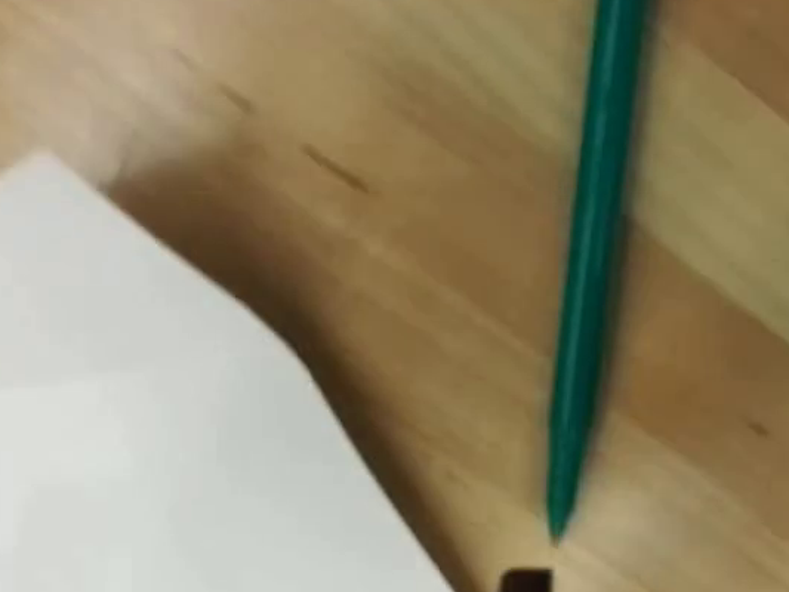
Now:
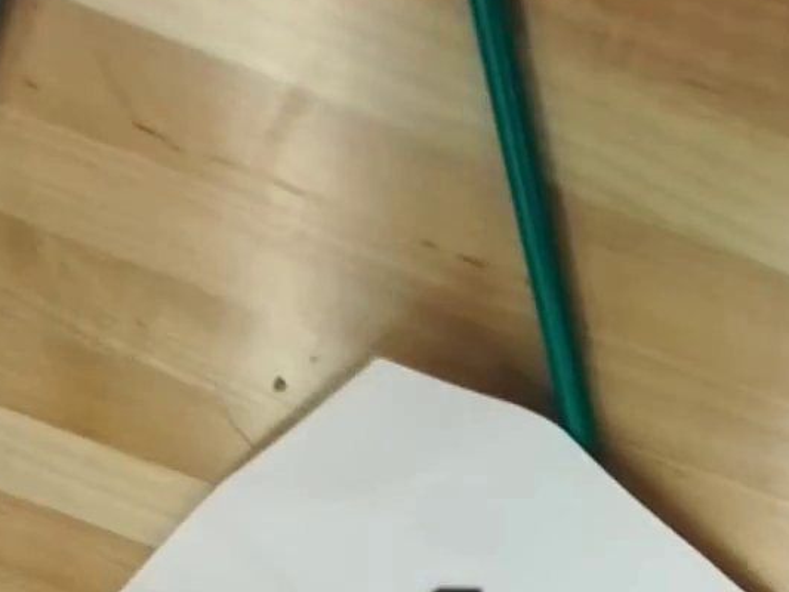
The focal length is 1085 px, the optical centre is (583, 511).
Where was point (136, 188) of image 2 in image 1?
out of view
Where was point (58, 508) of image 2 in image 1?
out of view
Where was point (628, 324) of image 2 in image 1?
[431, 250]
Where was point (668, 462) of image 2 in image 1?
[438, 456]
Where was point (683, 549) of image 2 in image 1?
[429, 579]
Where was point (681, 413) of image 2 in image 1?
[473, 393]
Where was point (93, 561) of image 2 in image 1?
out of view
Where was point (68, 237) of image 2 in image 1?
out of view
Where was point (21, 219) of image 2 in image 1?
out of view
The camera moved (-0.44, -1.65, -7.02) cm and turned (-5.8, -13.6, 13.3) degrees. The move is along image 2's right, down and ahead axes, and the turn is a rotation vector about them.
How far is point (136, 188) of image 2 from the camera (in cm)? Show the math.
Match in image 1: out of view, so can't triangulate
Depth by eye ≈ 24.7 cm
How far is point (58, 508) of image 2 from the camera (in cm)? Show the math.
Match in image 1: out of view, so can't triangulate
Depth by eye ≈ 29.5 cm
